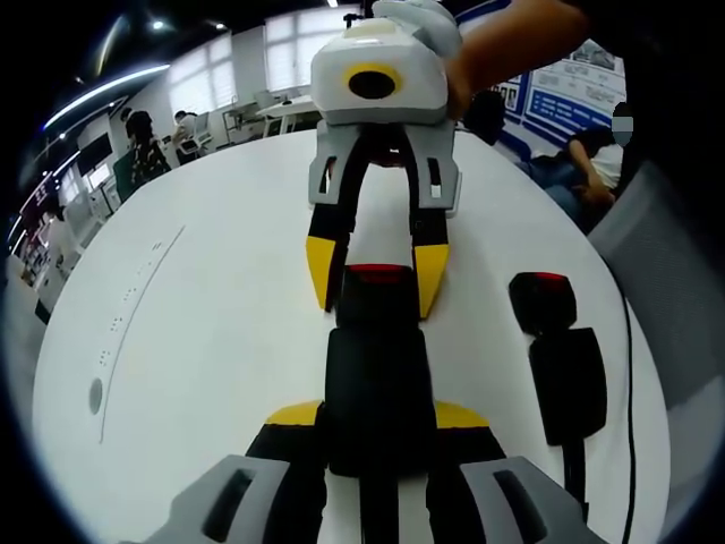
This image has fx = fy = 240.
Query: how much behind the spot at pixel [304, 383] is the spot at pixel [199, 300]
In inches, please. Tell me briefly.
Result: Close to 1.5 inches.
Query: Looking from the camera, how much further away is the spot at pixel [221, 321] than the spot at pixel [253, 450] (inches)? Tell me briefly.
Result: by 3.9 inches
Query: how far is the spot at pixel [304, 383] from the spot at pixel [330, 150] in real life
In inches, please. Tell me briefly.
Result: Close to 5.9 inches.
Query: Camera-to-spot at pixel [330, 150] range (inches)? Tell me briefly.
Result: About 5.4 inches from the camera.
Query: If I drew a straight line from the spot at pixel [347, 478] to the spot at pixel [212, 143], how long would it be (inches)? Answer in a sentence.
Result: I get 183.2 inches.
